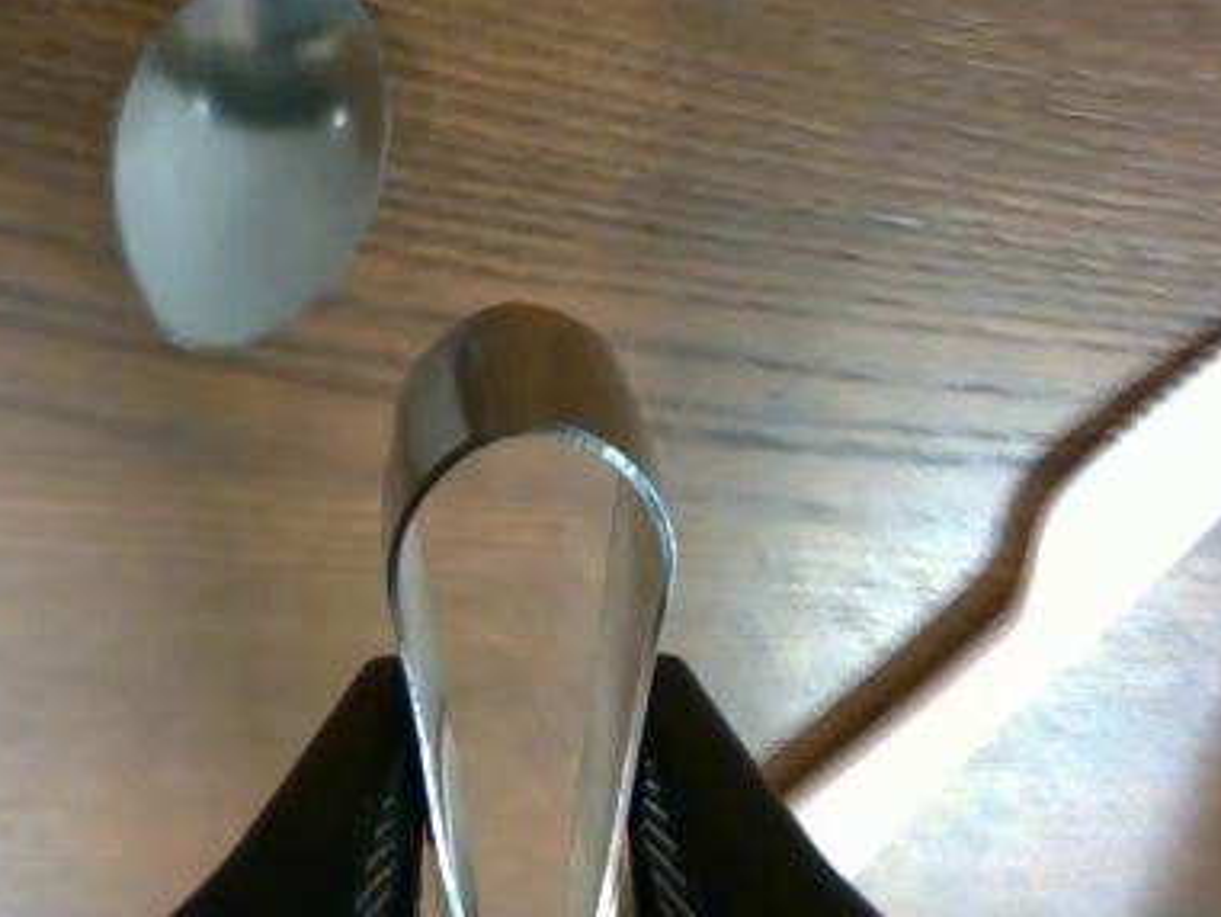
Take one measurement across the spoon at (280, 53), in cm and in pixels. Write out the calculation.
Real span ≈ 2.3 cm
Edge pixels: (147, 50), (378, 56)
Span in the image = √((378 - 147)² + (56 - 50)²) = 231 px
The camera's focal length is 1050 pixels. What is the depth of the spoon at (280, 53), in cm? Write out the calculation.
Depth = focal length · real span / span in the image = 1050 · 2.3 / 231 = 10.5 cm
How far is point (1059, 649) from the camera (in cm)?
15.8
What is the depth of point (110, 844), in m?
0.151
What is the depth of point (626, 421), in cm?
13.6
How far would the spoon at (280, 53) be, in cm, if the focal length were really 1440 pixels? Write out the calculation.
Depth = focal length · real span / span in the image = 1440 · 2.3 / 231 = 14.3 cm
